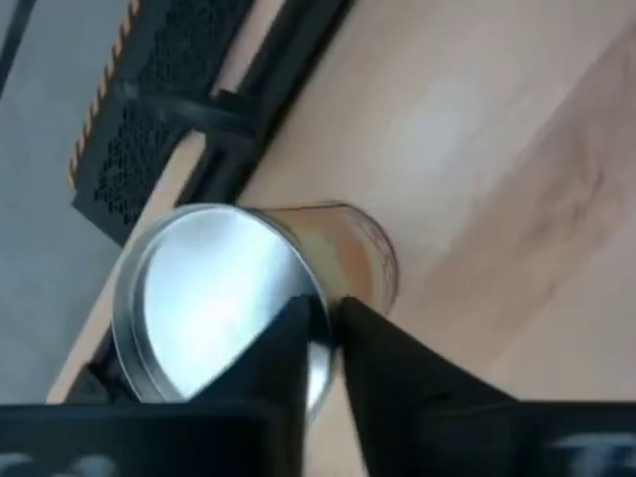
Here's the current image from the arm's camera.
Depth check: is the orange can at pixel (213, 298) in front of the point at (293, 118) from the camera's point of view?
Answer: yes
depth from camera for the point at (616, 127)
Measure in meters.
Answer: 0.17 meters.
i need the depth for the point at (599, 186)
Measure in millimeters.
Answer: Somewhere near 170 millimeters.
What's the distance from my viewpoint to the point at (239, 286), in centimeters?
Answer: I'd say 11 centimeters.
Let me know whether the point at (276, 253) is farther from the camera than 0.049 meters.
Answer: yes
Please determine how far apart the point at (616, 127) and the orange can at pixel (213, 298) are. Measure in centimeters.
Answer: It comes to 16 centimeters.
